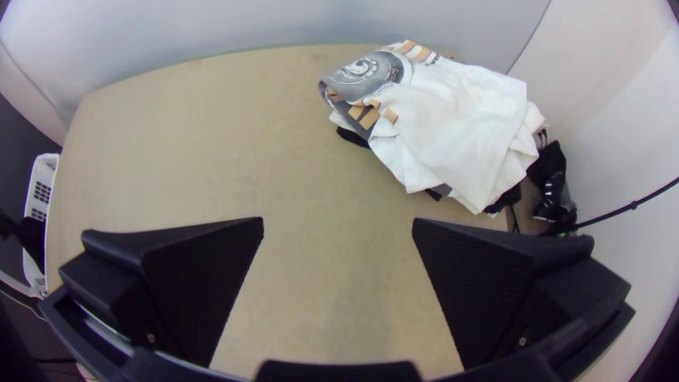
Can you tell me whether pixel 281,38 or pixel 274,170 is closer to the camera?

pixel 274,170

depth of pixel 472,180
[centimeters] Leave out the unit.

26.6

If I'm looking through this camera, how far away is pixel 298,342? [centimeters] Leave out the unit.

26.6

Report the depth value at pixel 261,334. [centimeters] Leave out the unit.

26.8

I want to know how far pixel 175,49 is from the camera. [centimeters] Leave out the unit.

47.4

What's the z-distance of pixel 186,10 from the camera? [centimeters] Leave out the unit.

38.3

